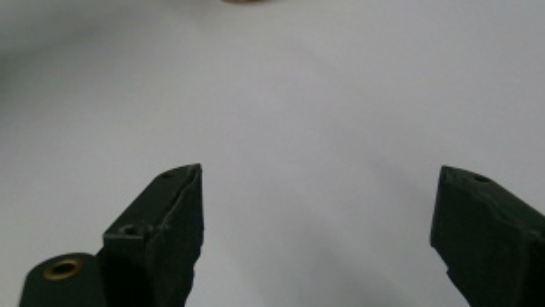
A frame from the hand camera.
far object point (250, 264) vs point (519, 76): Point (519, 76)
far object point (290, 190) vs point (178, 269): Point (290, 190)
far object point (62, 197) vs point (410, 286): Point (62, 197)
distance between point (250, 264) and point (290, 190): 4.5 cm
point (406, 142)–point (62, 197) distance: 20.9 cm
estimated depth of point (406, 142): 21.0 cm
